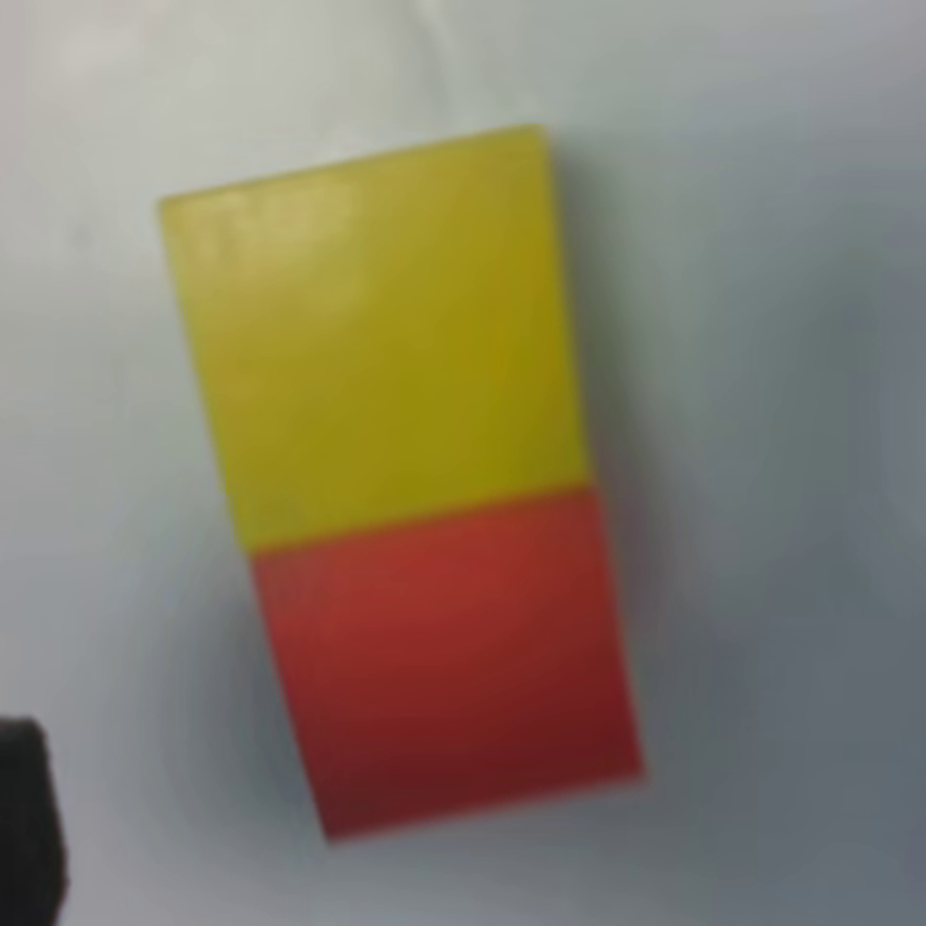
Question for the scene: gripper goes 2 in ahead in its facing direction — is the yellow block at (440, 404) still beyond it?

no

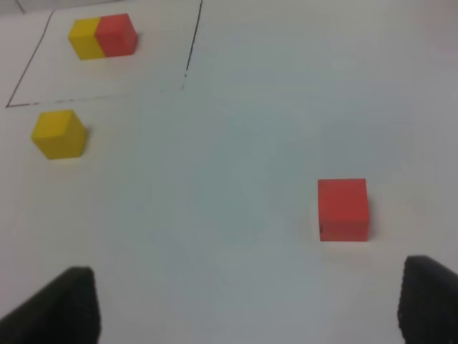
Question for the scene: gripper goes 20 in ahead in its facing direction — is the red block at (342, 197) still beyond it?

no

